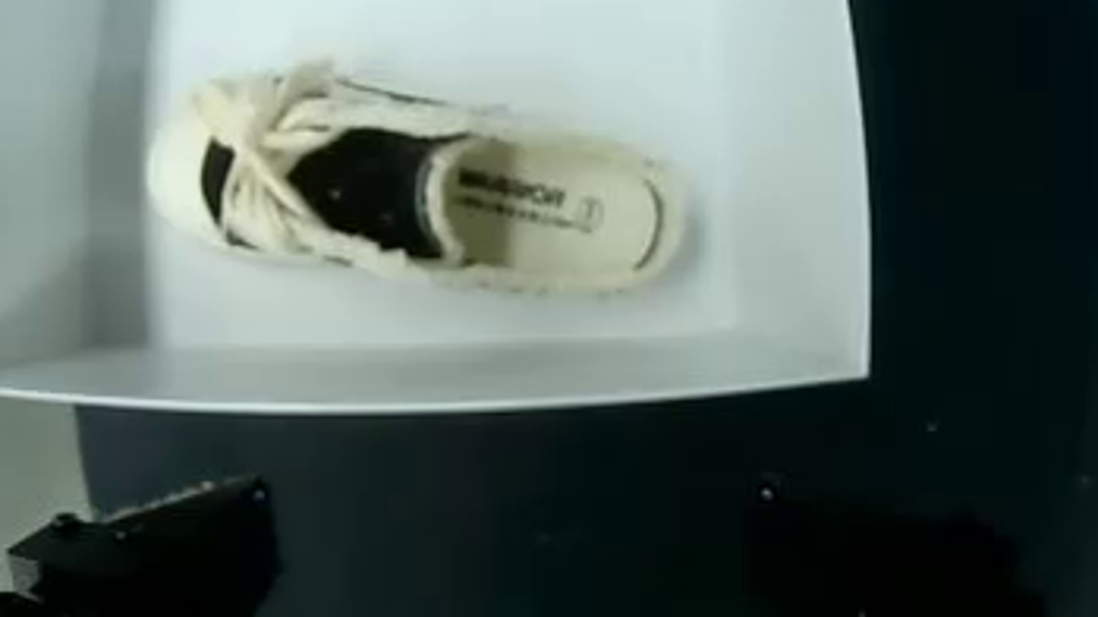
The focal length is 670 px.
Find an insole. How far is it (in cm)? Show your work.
Pixel: (530, 209)
Opposite edges: (552, 146), (552, 272)
Size in the image = 272 - 146 = 126 px
True size ≈ 6.0 cm
Distance from the camera = focal length × true size / size in the image = 670 × 6.0 / 126 = 31.9 cm
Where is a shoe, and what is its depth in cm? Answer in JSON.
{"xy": [313, 165], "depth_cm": 27.6}
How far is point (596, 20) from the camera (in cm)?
33.9
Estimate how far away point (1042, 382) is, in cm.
34.7
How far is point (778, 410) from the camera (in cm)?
34.5
